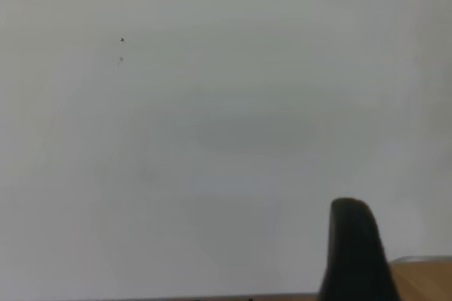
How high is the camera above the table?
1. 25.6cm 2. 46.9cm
2
